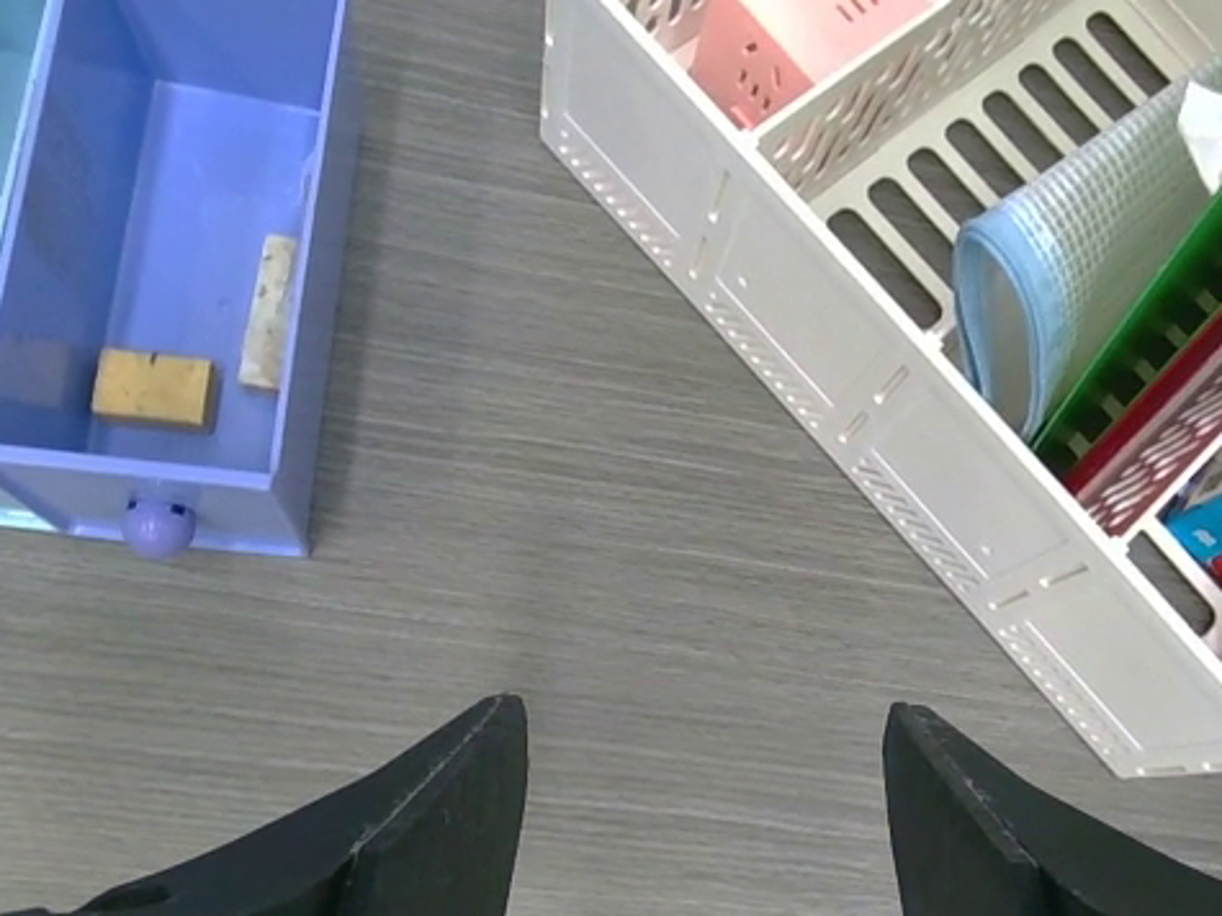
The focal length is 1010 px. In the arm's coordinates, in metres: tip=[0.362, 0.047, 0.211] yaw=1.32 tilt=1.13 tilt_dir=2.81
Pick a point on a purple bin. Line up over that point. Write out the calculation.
Purple bin: pixel (191, 132)
Spot straight below the gripper: (600, 802)
Error right in the image ≈ -0.152 m
Error up in the image ≈ 0.224 m
Image right, in the arm's axes = (cos(yaw), sin(yaw)) = (cos(1.32), sin(1.32)) = (0.248, 0.969)
Image up, in the arm's axes = (-sin(yaw), cos(yaw)) = (-0.969, 0.248)
Move = error right × image right + error up × image up = -0.152 × (0.248, 0.969) + 0.224 × (-0.969, 0.248) = (-0.255, -0.092) m
Goal = tip + move = (0.362, 0.047) + (-0.255, -0.092) = (0.107, -0.045) m
Length of the move = √((-0.255)² + (-0.092)²) = 0.271 m
Lined up before the move (within 0.02 m)? 0.271 ≥ 0.02, so no
